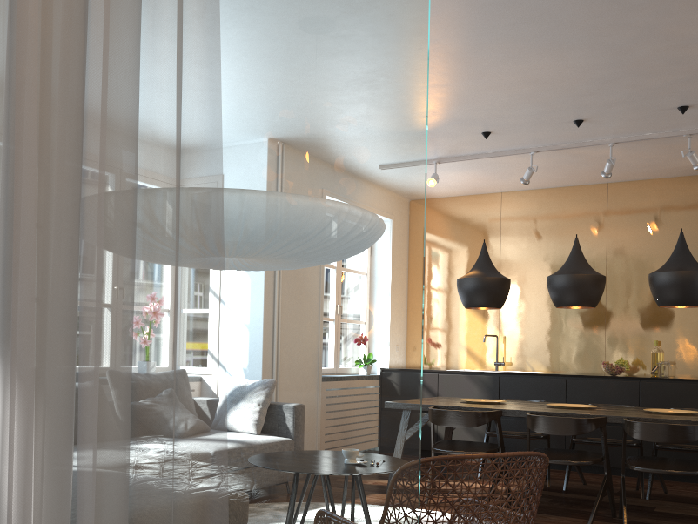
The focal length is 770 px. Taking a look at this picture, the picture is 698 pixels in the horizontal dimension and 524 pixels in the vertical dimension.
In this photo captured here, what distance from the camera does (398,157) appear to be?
6.29ft

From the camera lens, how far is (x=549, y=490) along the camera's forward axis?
5.98 meters

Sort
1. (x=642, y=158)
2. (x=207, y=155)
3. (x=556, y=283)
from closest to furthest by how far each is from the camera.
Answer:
1. (x=207, y=155)
2. (x=556, y=283)
3. (x=642, y=158)

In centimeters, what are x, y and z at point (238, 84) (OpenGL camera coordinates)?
(-31, 49, -218)

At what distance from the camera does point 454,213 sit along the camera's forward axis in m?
8.62

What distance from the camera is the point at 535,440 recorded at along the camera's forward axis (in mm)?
7206

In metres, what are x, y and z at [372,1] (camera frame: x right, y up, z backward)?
(0.06, 0.65, -2.00)

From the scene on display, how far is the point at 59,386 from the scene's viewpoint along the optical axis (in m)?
0.83

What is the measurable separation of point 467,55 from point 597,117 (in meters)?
1.61

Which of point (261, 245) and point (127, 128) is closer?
point (127, 128)

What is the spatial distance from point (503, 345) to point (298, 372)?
647 centimetres

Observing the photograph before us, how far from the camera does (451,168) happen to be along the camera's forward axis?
7373 millimetres

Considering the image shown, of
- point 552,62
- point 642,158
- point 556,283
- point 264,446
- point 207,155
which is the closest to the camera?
point 207,155

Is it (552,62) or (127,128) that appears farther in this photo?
(552,62)

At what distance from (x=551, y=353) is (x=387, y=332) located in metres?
6.42

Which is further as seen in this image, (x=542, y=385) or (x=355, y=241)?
(x=542, y=385)

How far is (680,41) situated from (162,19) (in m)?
4.04

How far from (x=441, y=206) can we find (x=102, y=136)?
311 inches

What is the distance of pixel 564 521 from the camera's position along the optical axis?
4834 millimetres

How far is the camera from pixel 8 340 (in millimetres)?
874

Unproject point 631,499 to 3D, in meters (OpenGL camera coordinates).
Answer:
(2.11, -1.77, -5.71)

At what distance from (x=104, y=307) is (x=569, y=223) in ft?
24.8

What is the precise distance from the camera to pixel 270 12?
2.15 m
